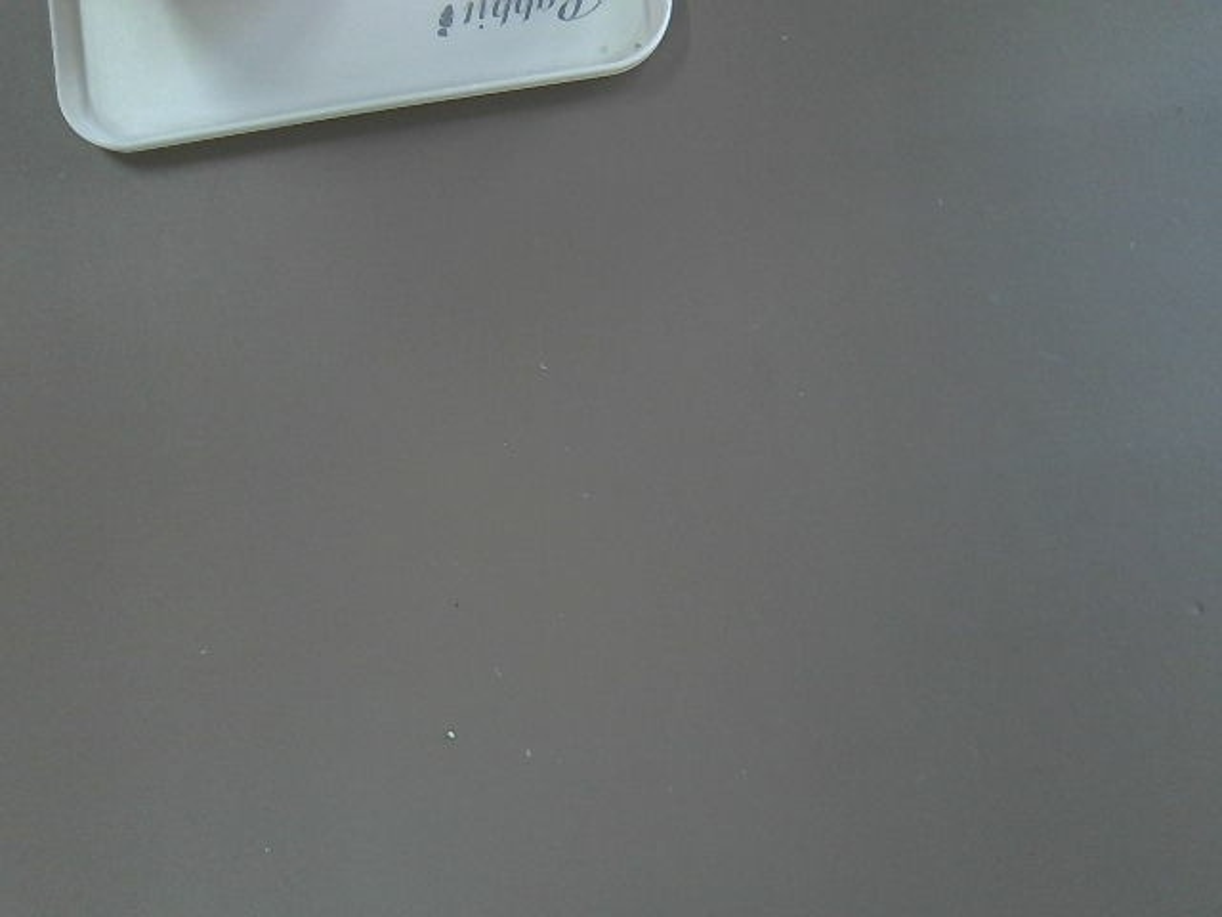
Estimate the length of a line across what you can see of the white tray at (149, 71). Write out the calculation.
Actual span ≈ 27.1 cm
Opposite edges: (56, 75), (600, 75)
Span in the image = 600 - 56 = 544 px
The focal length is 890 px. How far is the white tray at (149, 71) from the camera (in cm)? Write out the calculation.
Distance from the camera = focal length × actual span / span in the image = 890 × 27.1 / 544 = 44.3 cm
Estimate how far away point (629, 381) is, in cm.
42.8
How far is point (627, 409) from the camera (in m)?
0.427
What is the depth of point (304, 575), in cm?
42.4
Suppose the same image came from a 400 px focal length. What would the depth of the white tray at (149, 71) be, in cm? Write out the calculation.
Distance from the camera = focal length × actual span / span in the image = 400 × 27.1 / 544 = 19.9 cm
